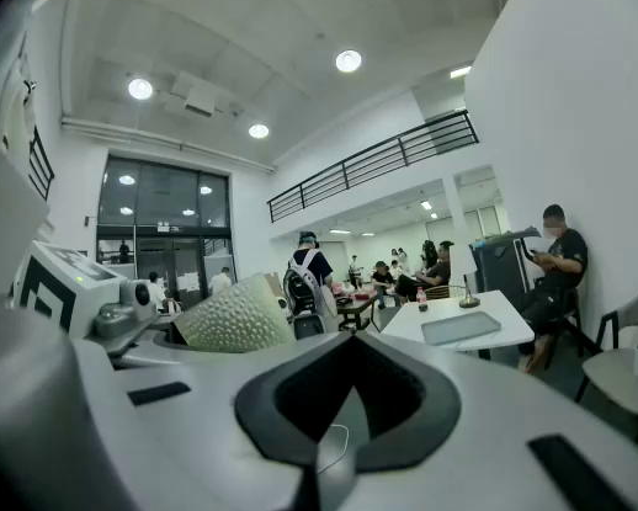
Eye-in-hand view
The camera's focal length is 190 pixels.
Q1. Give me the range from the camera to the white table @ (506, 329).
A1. 0.496 meters

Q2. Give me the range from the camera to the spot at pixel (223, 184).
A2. 5.514 meters

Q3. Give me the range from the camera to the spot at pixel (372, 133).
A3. 3.806 meters

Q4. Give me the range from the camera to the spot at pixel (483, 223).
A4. 5.147 meters

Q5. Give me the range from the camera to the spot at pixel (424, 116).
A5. 3.717 meters

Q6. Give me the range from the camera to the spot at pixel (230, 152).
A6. 5.066 meters

